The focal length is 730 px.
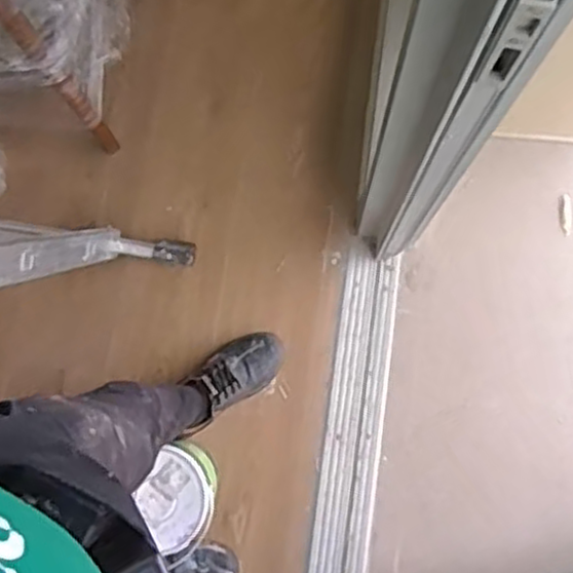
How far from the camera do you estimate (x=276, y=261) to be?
5.070ft

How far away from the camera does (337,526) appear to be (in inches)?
58.68

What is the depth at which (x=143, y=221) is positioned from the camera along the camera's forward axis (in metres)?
1.56

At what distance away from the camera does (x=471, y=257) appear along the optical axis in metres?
1.59

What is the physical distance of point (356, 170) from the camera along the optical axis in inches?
60.40

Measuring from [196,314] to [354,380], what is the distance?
353 mm

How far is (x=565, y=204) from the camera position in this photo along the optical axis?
156.6 cm

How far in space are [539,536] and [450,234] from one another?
2.064 feet

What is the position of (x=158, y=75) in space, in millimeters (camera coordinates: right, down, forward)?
(-286, -472, 1593)

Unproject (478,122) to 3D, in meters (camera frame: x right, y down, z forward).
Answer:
(0.199, -0.172, 0.753)

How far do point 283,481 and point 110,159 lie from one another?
75.5 centimetres

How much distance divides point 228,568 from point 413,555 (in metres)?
0.38

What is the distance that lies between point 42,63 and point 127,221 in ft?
1.62

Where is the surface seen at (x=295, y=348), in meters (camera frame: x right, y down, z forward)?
(0.016, 0.122, 1.525)

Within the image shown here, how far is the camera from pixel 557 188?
1567mm

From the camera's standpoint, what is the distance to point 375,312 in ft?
5.03

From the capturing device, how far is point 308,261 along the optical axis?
1.53 m

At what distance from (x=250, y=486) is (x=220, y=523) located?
0.290 feet
